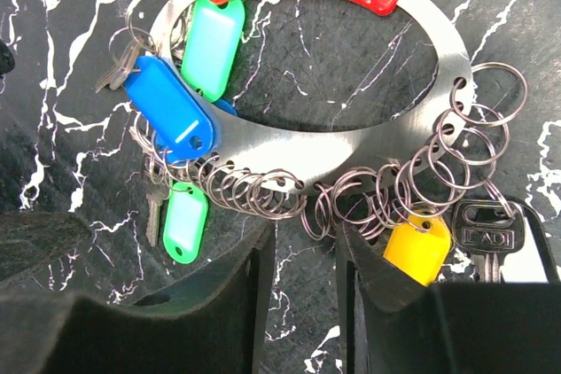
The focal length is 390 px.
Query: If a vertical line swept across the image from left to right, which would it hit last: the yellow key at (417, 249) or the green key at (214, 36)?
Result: The yellow key
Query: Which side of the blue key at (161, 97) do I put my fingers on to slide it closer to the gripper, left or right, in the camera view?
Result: Left
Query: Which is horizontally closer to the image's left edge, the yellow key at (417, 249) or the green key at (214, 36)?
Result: The green key
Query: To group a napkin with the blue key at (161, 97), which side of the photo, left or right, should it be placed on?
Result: Left
